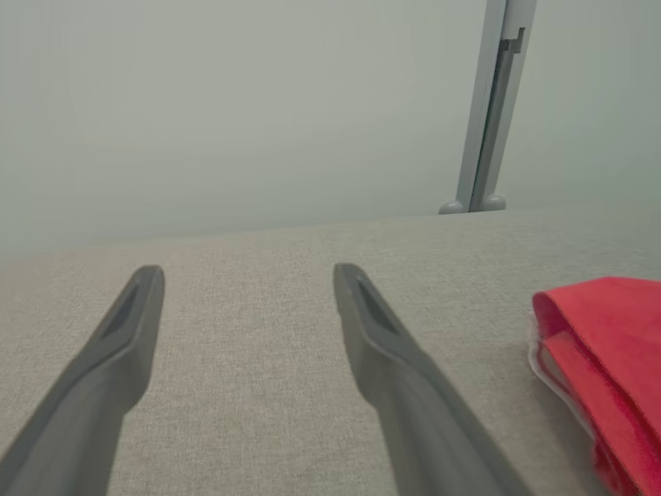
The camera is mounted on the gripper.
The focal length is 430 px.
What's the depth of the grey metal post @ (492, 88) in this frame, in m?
0.707 m
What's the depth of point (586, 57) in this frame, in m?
0.698 m
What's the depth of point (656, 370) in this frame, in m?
0.200 m
